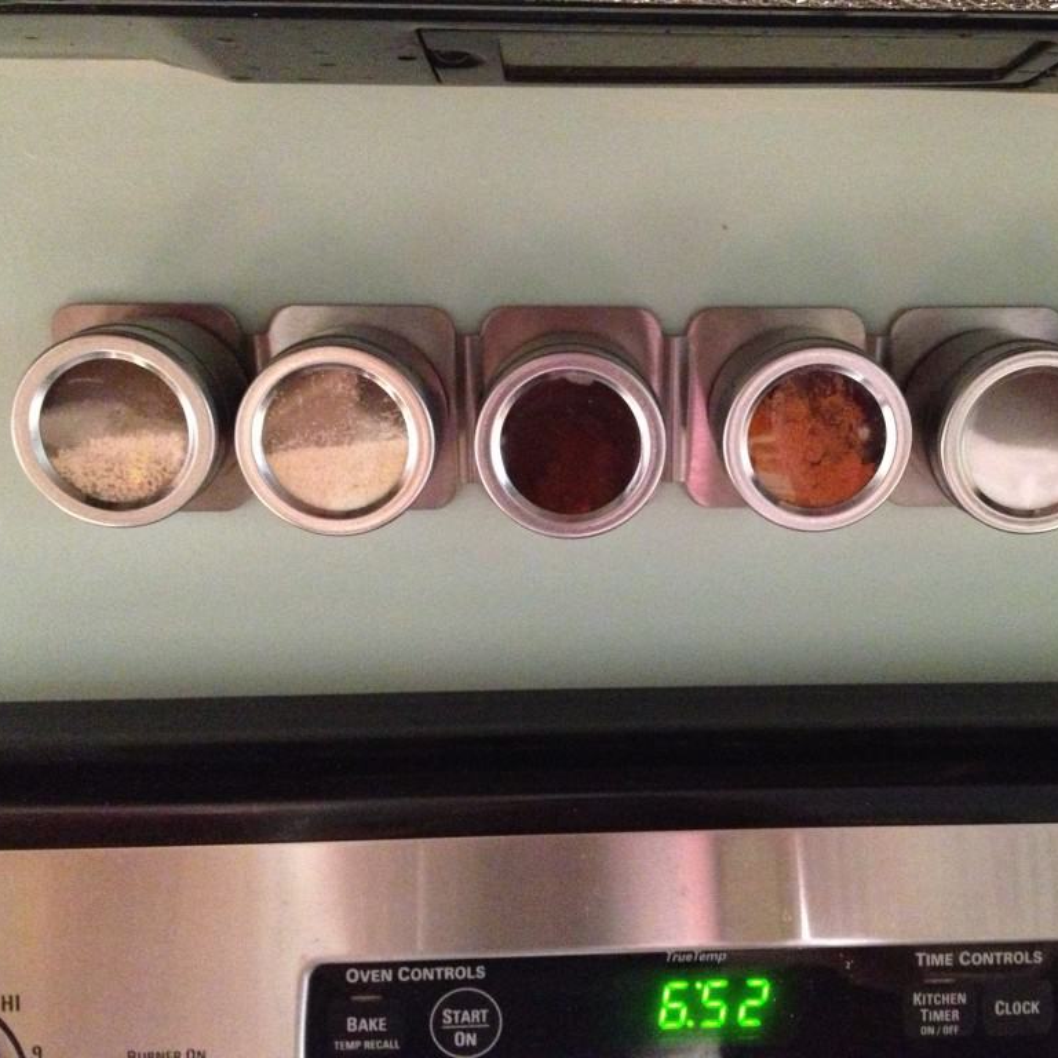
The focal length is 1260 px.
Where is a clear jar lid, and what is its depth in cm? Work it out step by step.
Pixel: (338, 434)
Opposite edges: (239, 456), (441, 413)
Apparent size = sqrt((441 - 239)^2 + (456 - 413)^2) = 207 px
Real size ≈ 6.4 cm
Depth = focal length * real size / apparent size = 1260 * 6.4 / 207 = 39.0 cm
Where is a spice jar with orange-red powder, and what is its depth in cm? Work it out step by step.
Pixel: (810, 429)
Opposite edges: (733, 354), (882, 503)
Apparent size = sqrt((882 - 733)^2 + (503 - 354)^2) = 211 px
Real size ≈ 6.5 cm
Depth = focal length * real size / apparent size = 1260 * 6.5 / 211 = 38.8 cm
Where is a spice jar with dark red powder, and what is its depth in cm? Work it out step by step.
Pixel: (571, 438)
Opposite edges: (559, 340), (580, 535)
Apparent size = sqrt((580 - 559)^2 + (535 - 340)^2) = 196 px
Real size ≈ 6.1 cm
Depth = focal length * real size / apparent size = 1260 * 6.1 / 196 = 39.2 cm
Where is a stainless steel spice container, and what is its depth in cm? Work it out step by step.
Pixel: (128, 418)
Opposite edges: (26, 471), (239, 364)
Apparent size = sqrt((239 - 26)^2 + (471 - 364)^2) = 238 px
Real size ≈ 7.4 cm
Depth = focal length * real size / apparent size = 1260 * 7.4 / 238 = 39.2 cm
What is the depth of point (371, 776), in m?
0.420
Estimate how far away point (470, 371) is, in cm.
43.1
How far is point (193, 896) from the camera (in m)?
0.413
